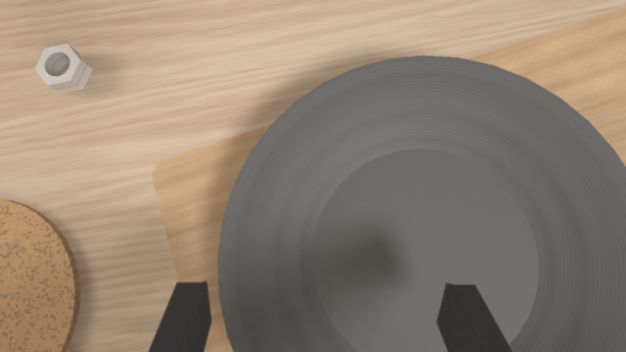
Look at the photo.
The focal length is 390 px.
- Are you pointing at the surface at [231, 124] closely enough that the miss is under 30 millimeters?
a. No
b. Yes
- a
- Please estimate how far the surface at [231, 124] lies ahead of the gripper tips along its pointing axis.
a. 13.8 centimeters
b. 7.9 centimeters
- b
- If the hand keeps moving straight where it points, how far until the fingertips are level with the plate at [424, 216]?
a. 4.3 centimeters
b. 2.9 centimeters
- a
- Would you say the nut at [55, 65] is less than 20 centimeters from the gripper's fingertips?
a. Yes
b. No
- a
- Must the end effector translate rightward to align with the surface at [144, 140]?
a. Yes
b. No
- b
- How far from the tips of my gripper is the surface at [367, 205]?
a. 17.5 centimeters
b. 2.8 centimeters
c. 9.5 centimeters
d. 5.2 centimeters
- d
